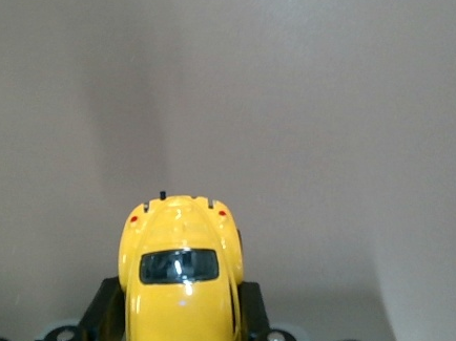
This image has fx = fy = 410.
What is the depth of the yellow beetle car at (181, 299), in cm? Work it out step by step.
Real size ~ 3.9 cm
Edge pixels: (125, 301), (238, 298)
Size in pixels = sqrt((238 - 125)**2 + (301 - 298)**2) = 113 px
Distance from the camera = focal length * real size / size in pixels = 410 * 3.9 / 113 = 14.2 cm
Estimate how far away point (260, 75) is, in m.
0.30
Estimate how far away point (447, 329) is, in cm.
31.4
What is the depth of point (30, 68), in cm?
31.1
